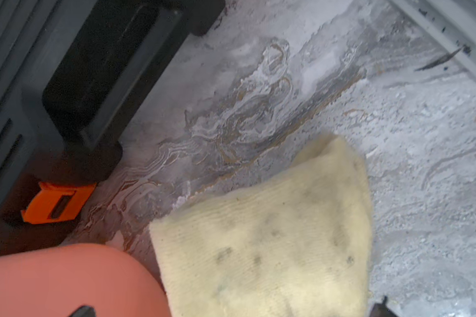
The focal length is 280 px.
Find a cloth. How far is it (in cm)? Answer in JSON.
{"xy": [263, 253], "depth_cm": 16.0}
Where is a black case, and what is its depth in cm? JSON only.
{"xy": [11, 92], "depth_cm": 19.4}
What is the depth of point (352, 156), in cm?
18.6
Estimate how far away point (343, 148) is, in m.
0.183
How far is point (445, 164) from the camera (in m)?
0.180
